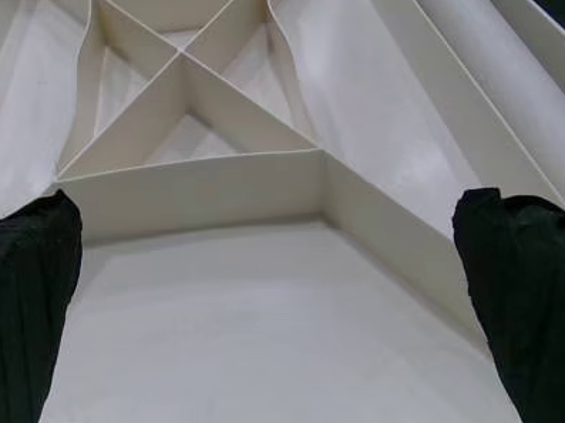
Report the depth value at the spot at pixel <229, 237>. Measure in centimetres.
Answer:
I'd say 22.1 centimetres.
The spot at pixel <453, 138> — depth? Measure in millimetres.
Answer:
It's 255 millimetres away.
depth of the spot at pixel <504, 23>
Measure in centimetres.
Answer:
Somewhere near 26.7 centimetres.
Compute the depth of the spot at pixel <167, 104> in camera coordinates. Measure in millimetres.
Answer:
Depth: 254 millimetres.
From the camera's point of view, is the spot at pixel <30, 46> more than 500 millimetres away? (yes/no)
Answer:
no
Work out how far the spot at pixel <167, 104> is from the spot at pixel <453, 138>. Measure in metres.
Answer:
Roughly 0.125 metres.
